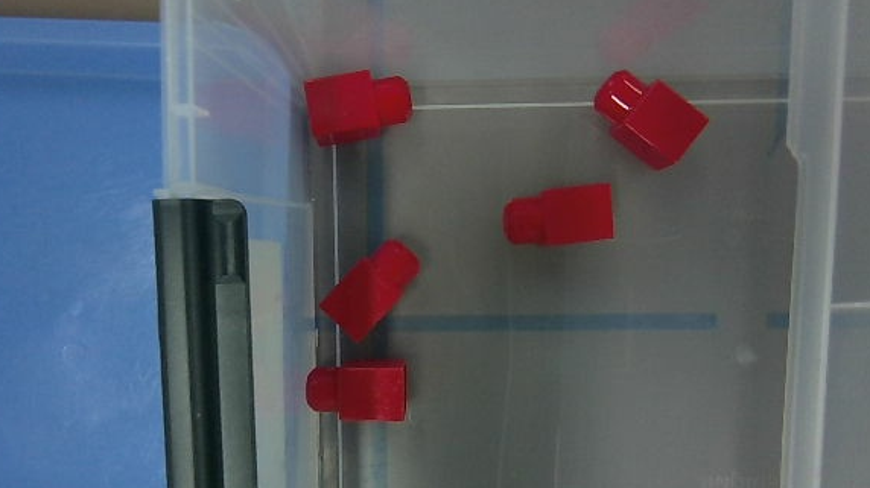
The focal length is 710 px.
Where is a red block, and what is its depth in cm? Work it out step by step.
Position in the image: (654, 120)
Opposite edges: (605, 83), (688, 148)
Size in the image = √((688 − 605)² + (148 − 83)²) = 105 px
Real size ≈ 5.7 cm
Distance = focal length × real size ÷ size in the image = 710 × 5.7 ÷ 105 = 38.5 cm
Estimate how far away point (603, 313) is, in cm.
42.4
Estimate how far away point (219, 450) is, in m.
0.262
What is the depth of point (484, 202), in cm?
42.1
